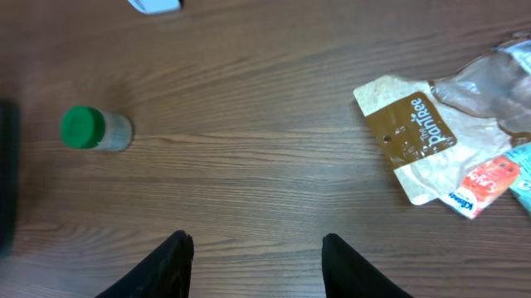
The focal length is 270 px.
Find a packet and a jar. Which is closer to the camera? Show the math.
Packet: at (446, 122), depth ~ 27.2 cm
Jar: at (96, 129), depth ~ 40.1 cm
Comparison: 27.2 < 40.1
Answer: packet
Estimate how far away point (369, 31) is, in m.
0.373
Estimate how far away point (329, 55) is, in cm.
38.7
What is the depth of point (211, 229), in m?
0.418
